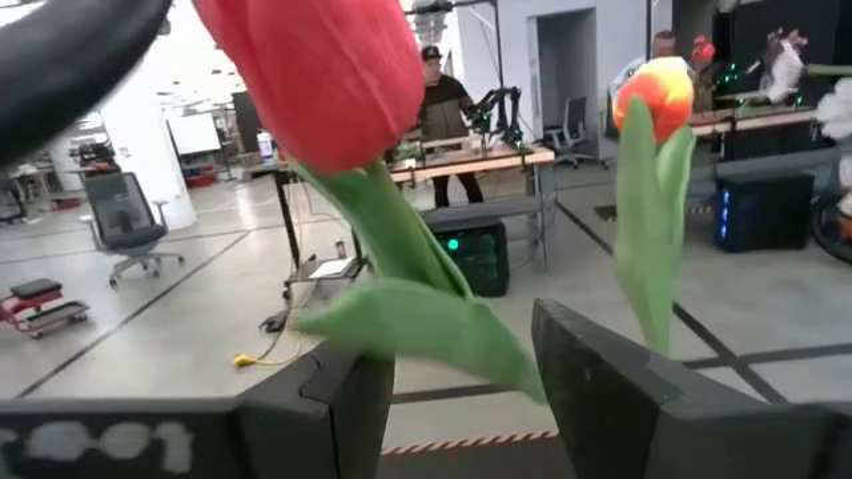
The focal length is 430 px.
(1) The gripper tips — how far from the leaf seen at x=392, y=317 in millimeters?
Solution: 33 millimetres
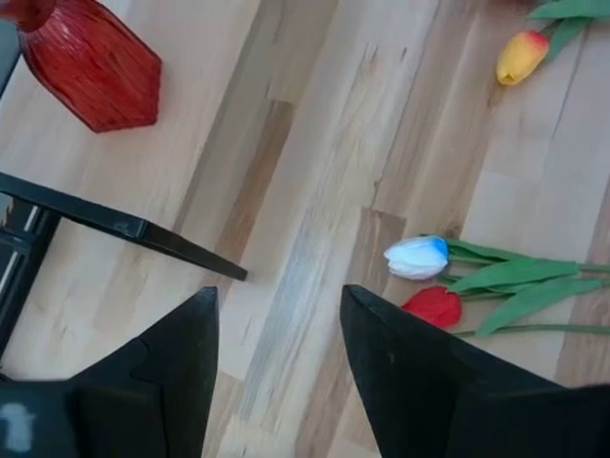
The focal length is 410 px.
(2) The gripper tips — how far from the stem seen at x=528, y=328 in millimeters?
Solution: 291 millimetres
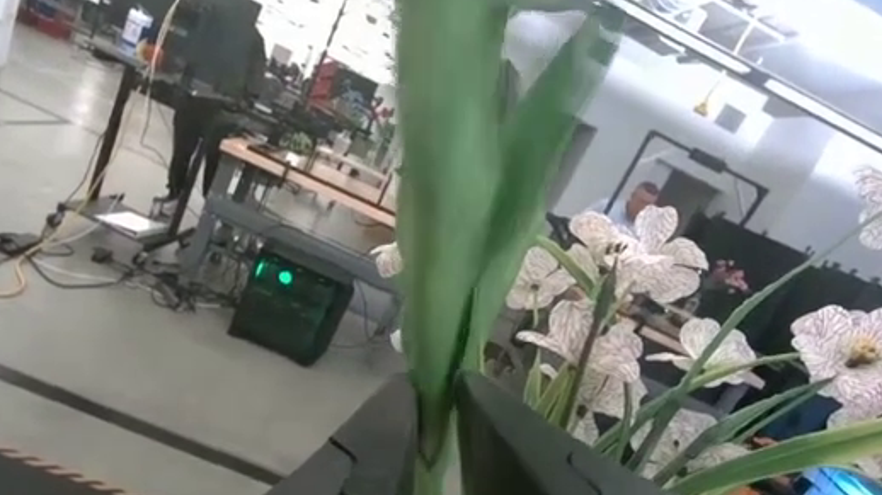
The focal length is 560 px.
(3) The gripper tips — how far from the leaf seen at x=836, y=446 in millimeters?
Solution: 113 millimetres
